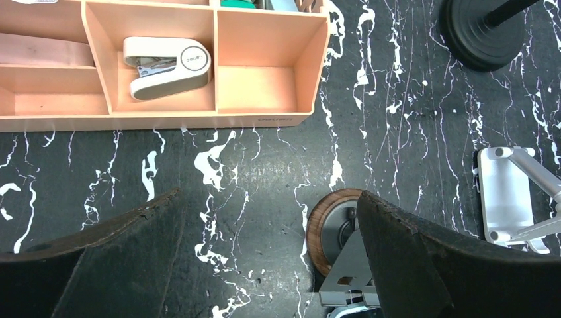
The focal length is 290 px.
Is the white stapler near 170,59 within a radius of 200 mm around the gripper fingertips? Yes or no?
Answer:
Yes.
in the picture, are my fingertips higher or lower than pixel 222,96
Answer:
Lower.
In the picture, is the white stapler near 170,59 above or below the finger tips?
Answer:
Above.
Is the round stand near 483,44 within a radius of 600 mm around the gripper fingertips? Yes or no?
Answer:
Yes.
